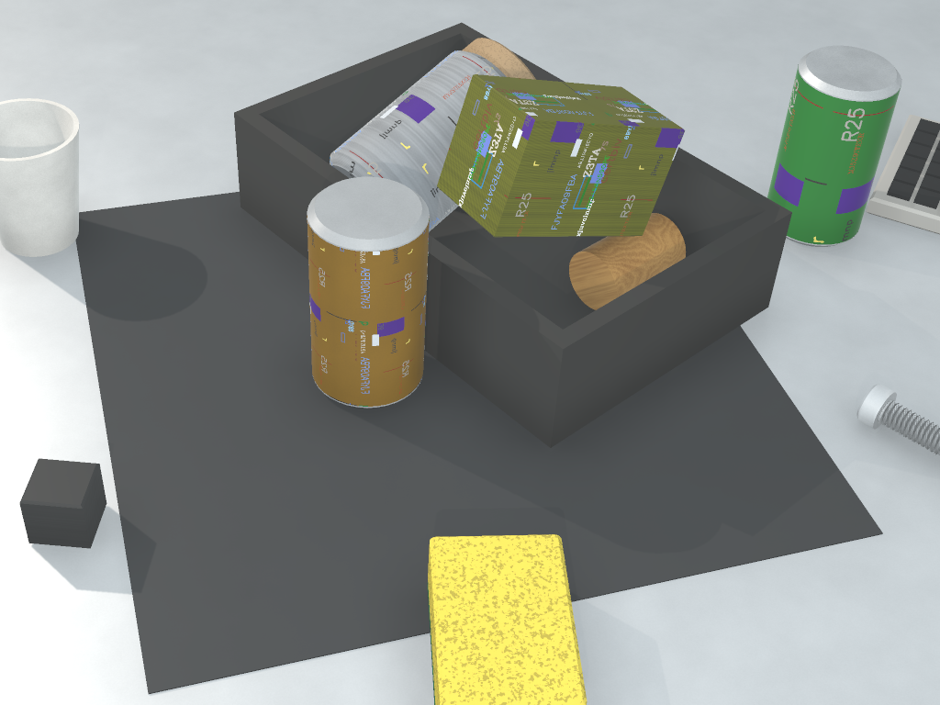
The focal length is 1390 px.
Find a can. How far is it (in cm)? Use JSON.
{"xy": [367, 290], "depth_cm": 74.3}
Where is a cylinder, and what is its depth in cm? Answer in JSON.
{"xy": [625, 262], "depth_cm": 85.8}
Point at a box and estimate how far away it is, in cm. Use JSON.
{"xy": [557, 158], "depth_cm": 79.1}
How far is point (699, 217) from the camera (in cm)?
89.1
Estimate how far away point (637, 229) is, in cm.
86.7
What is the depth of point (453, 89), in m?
0.861
